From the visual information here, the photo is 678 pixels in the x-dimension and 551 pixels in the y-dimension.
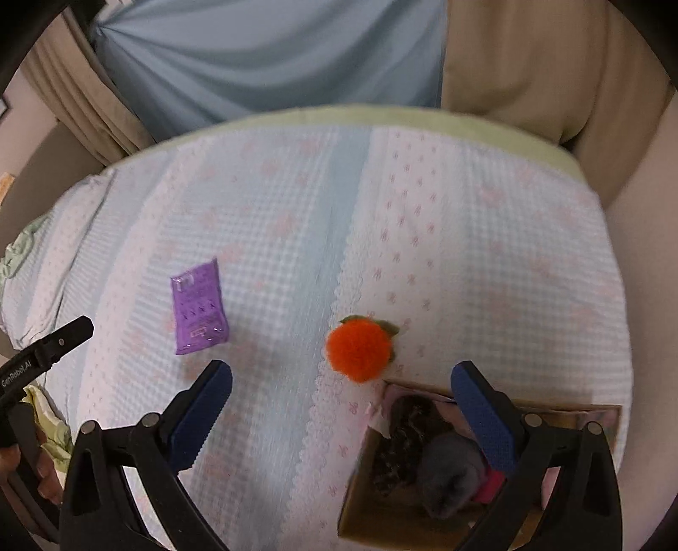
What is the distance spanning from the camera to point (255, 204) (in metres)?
0.455

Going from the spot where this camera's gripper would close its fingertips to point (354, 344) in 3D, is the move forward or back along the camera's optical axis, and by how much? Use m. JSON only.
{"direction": "forward", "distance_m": 0.160}

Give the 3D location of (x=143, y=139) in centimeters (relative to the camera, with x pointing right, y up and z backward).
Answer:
(-85.3, 64.2, -74.3)

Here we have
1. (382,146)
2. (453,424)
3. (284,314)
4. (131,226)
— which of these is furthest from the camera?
(131,226)

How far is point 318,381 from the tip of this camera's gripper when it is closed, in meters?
0.219

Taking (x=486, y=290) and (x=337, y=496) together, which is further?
(x=486, y=290)

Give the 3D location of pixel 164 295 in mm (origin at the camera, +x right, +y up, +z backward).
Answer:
(-336, -14, -418)

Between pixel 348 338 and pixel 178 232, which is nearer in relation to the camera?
pixel 348 338

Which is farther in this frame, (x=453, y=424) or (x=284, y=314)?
(x=284, y=314)

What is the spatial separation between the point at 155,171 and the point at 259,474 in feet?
2.716

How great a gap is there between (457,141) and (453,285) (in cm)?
32.9

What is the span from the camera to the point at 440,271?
35.4 cm

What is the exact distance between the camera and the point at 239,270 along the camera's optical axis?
0.408 metres

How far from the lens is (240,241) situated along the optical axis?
42.9cm

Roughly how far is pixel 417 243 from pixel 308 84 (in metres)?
0.706

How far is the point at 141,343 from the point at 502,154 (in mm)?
823

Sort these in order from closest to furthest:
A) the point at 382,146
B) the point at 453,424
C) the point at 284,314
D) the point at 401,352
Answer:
the point at 453,424
the point at 401,352
the point at 284,314
the point at 382,146

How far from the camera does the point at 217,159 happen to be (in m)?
0.536

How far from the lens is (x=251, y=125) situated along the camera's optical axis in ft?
1.865

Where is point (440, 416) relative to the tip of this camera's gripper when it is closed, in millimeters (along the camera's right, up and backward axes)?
(111, -107, -124)

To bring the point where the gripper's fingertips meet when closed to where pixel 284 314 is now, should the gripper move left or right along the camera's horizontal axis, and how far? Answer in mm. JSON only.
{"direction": "left", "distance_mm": 81}

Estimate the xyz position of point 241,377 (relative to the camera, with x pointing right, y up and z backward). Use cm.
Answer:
(-14.3, -12.9, -34.4)

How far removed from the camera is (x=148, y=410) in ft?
1.110

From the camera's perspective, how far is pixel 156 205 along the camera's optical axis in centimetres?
52.6

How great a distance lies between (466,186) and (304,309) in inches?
13.65

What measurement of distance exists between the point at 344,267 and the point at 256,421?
25.6 centimetres

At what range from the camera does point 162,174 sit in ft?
1.889
